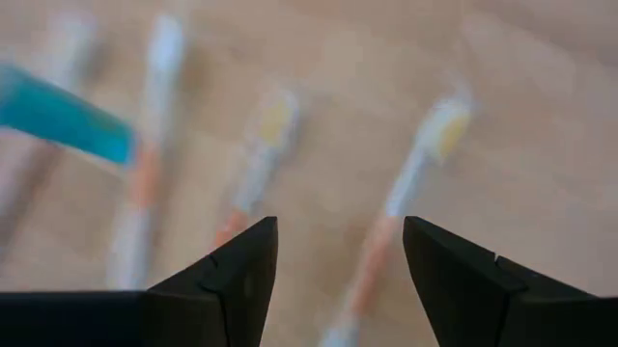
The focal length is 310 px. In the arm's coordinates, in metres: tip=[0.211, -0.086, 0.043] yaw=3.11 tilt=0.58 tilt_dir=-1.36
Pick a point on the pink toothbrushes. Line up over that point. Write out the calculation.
Pink toothbrushes: at (415, 173)
Spot straight below the gripper: (346, 232)
Offset right in the picture: about 0.036 m
Offset up in the picture: about 0.030 m
Picture right, in the arm's axes = (cos(yaw), sin(yaw)) = (cos(3.11), sin(3.11)) = (-1.000, 0.032)
Picture up, in the arm's axes = (-sin(yaw), cos(yaw)) = (-0.032, -1.000)
Move = offset right * picture right + offset up * picture up = 0.036 * (-1.000, 0.032) + 0.030 * (-0.032, -1.000) = (-0.037, -0.029) m
Goal = tip + move = (0.211, -0.086) + (-0.037, -0.029) = (0.174, -0.115) m
Length of the move = sqrt((-0.037)^2 + (-0.029)^2) = 0.047 m
Already lined up (within 0.02 m)? 0.047 >= 0.02, so no
